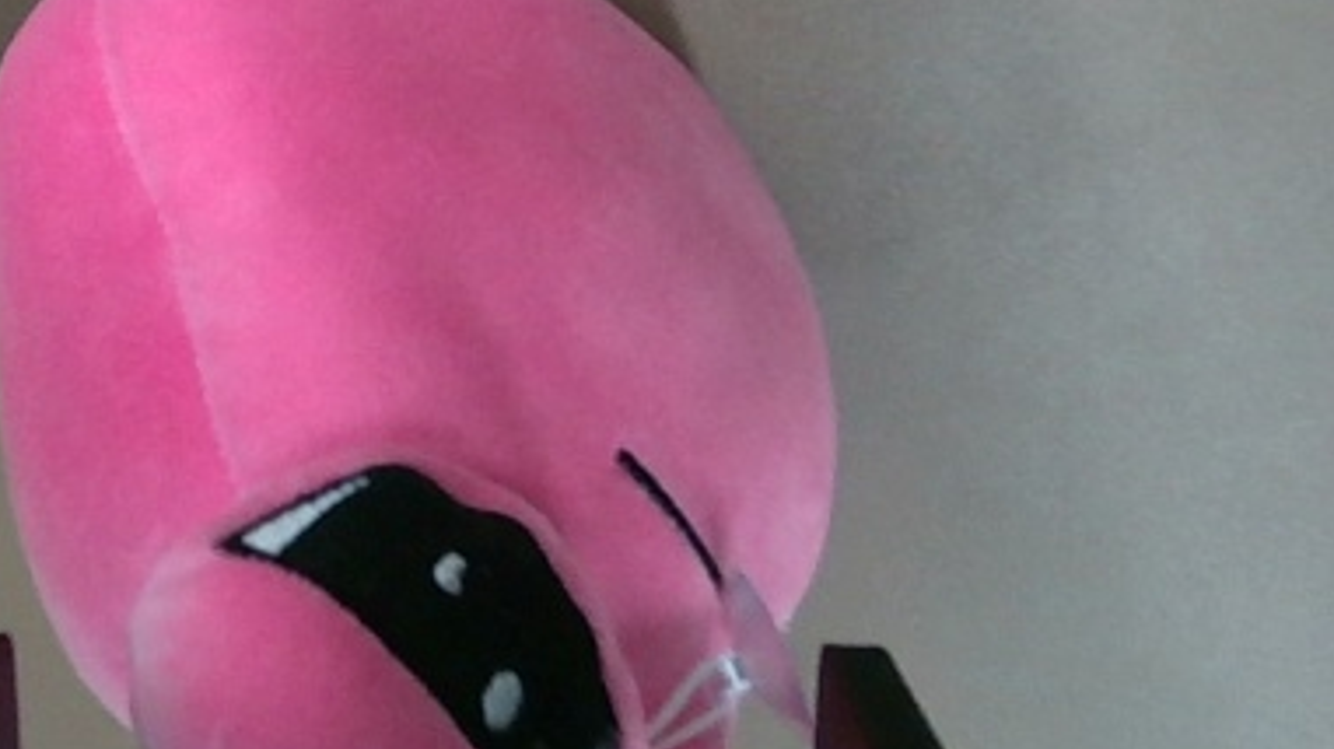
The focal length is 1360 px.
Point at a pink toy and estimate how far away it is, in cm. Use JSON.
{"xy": [411, 365], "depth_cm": 16.2}
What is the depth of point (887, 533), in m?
0.34
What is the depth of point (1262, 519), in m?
0.33
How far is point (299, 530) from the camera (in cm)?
14.2
